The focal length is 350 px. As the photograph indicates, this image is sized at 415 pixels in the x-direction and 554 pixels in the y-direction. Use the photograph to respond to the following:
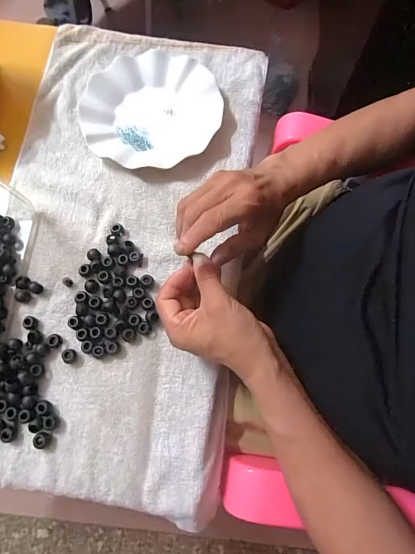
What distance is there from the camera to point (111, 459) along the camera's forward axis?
0.351 metres

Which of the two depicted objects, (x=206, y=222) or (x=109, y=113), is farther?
(x=109, y=113)

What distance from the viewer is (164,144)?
45.9 cm

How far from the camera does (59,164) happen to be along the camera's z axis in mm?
454

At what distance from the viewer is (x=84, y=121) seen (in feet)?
1.462

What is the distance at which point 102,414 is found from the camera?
36.4 centimetres

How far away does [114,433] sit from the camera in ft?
1.179

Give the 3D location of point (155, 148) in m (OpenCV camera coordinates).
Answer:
(-0.068, -0.169, 0.457)

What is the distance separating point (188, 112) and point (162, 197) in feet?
0.434

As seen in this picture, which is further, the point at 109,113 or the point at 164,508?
the point at 109,113

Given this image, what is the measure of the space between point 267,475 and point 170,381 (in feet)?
0.443

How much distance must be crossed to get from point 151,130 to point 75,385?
330mm

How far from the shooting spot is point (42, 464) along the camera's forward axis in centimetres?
35.0

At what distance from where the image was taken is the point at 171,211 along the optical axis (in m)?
0.434

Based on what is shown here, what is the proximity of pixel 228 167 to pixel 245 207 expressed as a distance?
0.171m

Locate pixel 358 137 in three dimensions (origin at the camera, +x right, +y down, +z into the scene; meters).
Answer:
(0.168, -0.155, 0.387)

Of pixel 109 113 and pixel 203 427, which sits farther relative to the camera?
pixel 109 113

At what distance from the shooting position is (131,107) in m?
0.467

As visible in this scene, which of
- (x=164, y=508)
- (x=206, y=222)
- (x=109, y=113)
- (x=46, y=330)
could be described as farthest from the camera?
(x=109, y=113)

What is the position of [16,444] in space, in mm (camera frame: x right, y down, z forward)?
(-195, 171, 355)

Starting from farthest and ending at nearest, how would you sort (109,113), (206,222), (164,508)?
(109,113) → (164,508) → (206,222)

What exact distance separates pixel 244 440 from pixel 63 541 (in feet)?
2.027

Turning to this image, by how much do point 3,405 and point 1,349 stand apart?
0.188ft
